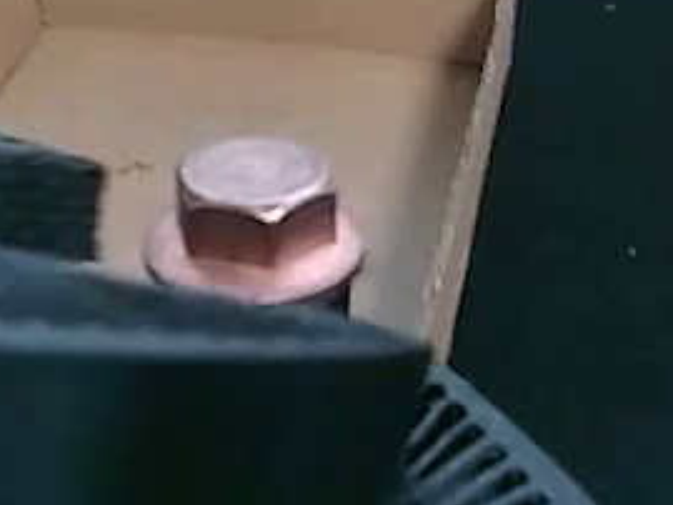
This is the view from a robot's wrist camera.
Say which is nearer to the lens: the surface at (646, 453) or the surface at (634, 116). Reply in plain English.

That's the surface at (646, 453).

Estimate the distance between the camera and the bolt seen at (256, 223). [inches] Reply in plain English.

It's about 4.3 inches away.

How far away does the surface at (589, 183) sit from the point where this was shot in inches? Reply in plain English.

11.6 inches from the camera.

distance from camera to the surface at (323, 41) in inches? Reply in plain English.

Depth: 13.3 inches.

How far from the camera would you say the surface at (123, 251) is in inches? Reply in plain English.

It's 11.3 inches away.

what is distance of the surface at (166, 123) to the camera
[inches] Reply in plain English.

Somewhere near 12.7 inches.

